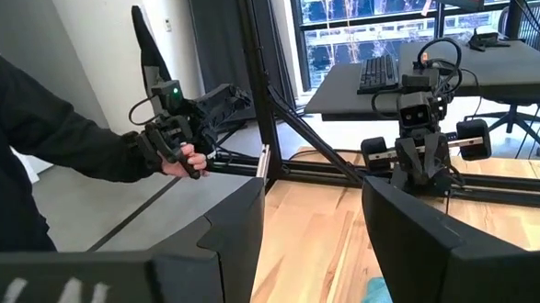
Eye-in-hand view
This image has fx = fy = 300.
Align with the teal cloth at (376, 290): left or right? Easy: right.
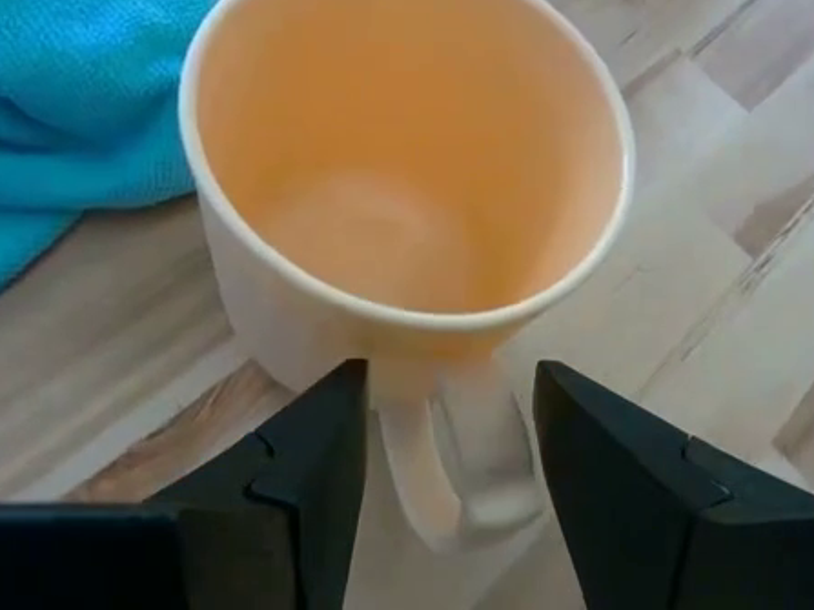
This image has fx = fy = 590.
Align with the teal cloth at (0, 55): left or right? Easy: left.
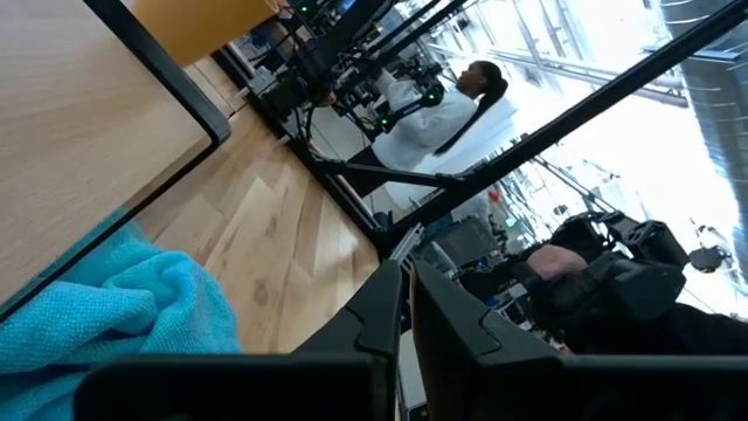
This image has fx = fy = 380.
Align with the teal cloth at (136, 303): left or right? Easy: left.
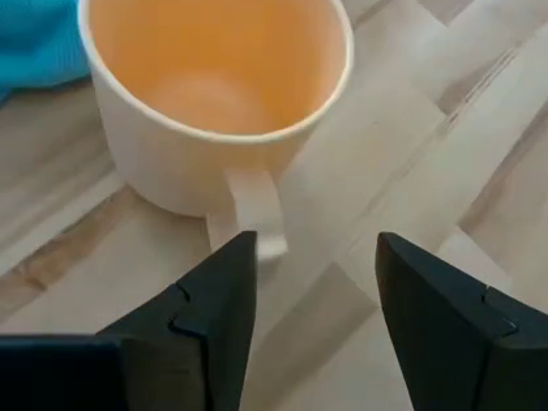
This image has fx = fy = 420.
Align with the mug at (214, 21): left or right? Easy: left.
